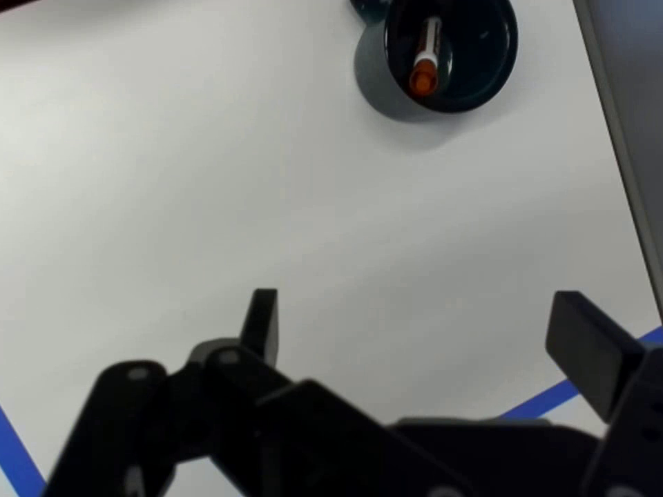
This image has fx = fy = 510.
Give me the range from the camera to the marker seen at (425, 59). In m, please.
0.361 m

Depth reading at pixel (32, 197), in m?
0.389 m

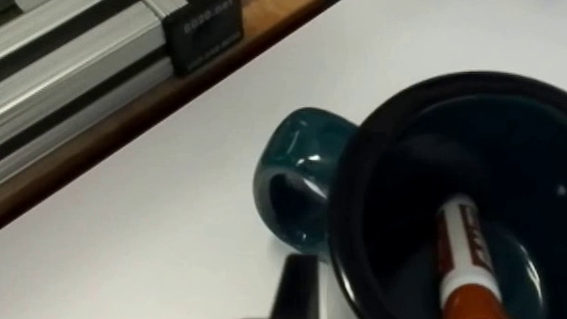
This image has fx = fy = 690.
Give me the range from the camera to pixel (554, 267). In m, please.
0.249 m

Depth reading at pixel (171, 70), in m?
0.317 m

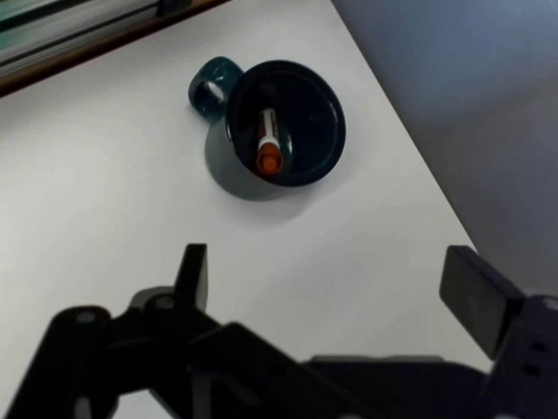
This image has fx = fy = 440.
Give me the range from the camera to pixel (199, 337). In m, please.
0.093 m

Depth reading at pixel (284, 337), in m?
0.410 m

